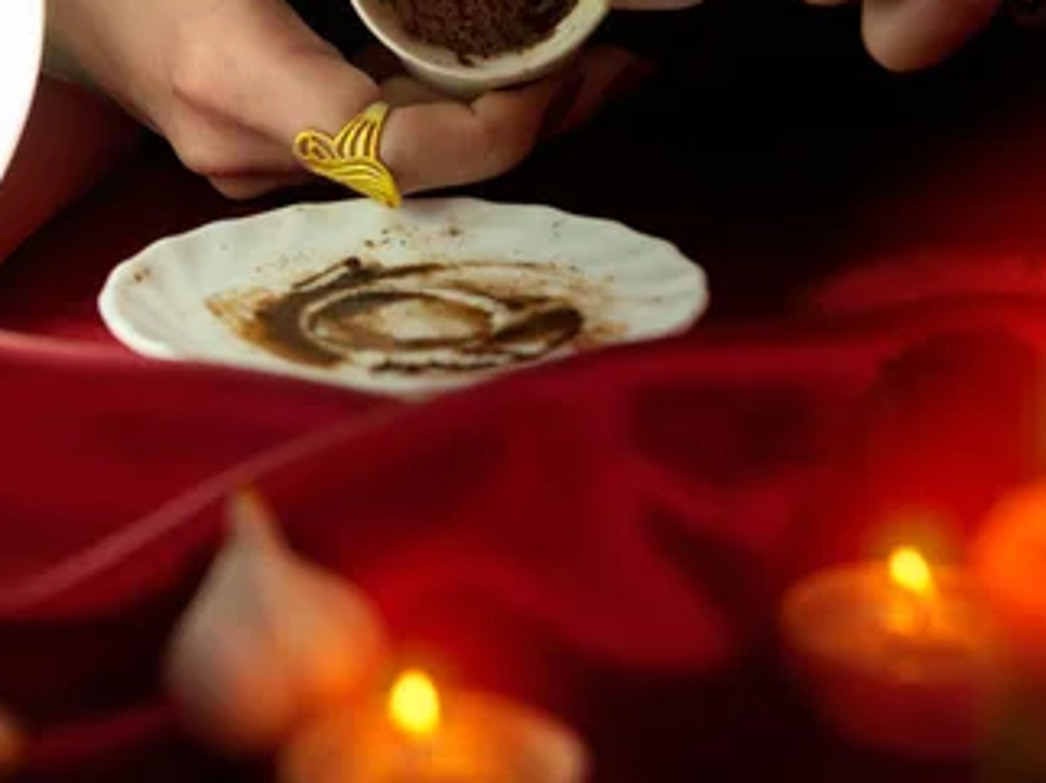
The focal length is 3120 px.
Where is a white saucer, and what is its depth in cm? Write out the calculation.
Location: (401, 290)
Endpoints: (102, 297), (706, 284)
Span in the image = sqrt((706 - 102)^2 + (297 - 284)^2) = 604 px
Actual span ≈ 12.5 cm
Depth = focal length * actual span / span in the image = 3120 * 12.5 / 604 = 64.6 cm
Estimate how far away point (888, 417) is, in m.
0.563
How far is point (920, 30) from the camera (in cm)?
61.9
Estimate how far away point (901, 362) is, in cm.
57.1
